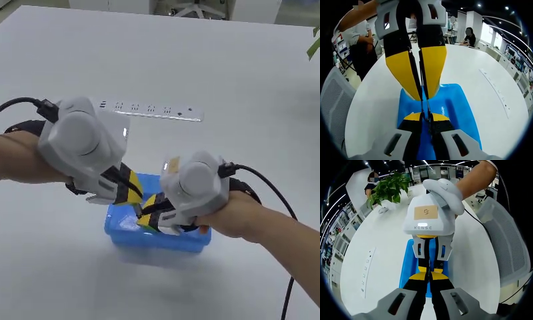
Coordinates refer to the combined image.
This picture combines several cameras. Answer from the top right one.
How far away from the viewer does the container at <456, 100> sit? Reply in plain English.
The depth at the container at <456, 100> is 0.141 meters.
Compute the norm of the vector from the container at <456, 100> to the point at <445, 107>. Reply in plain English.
The vector from the container at <456, 100> to the point at <445, 107> has a length of 0.033 meters.
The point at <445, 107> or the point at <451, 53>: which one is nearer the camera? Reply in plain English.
Between the point at <445, 107> and the point at <451, 53>, the one more in the foreground is the point at <445, 107>.
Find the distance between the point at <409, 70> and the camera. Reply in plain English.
Along the camera's viewing axis, the point at <409, 70> is 0.054 meters out.
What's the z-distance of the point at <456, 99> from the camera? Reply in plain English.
The distance from the camera to the point at <456, 99> is 0.143 meters.
